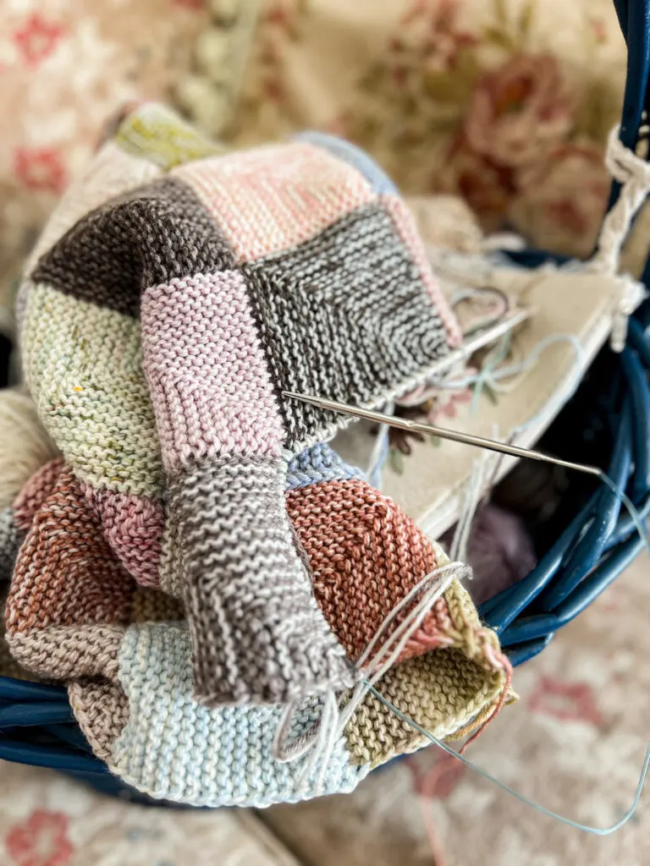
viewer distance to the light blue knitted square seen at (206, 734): 33.2 centimetres
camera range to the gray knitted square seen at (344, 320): 38.2 centimetres
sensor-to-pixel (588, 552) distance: 36.3 centimetres
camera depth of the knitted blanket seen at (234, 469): 33.7 centimetres
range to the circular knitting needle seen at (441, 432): 36.3 centimetres
